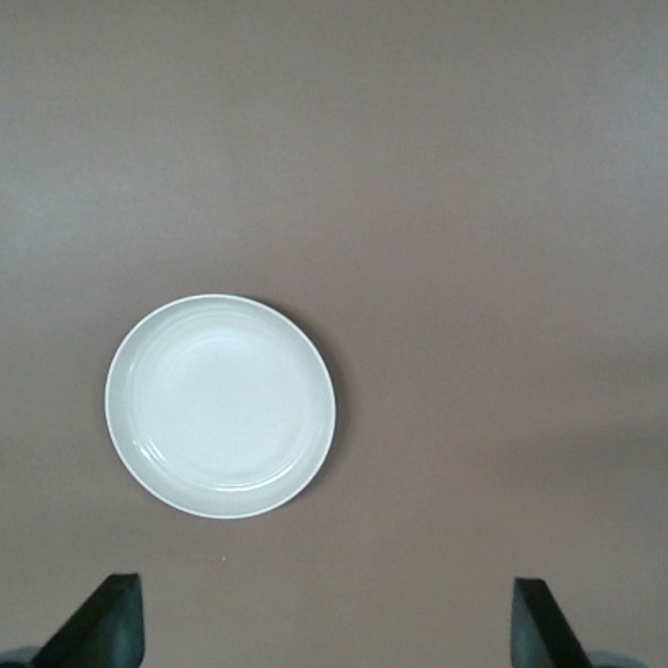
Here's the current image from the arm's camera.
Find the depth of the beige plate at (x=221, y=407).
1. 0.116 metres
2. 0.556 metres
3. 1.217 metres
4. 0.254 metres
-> 2
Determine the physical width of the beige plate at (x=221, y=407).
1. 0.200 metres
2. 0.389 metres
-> 1
